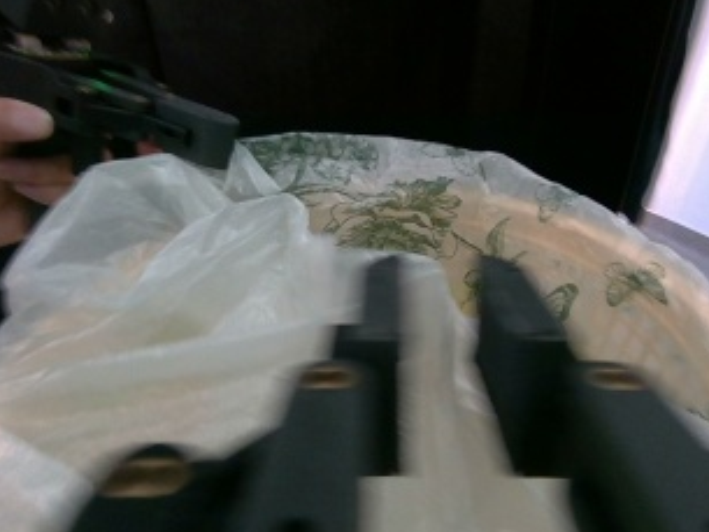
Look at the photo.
So which is further, point <496, 135> or point <56, 87>? point <496, 135>
How much distance separates the camera from point <219, 49>? 115.0cm
Could you estimate how far point <693, 187> is from the camera? 168.2cm
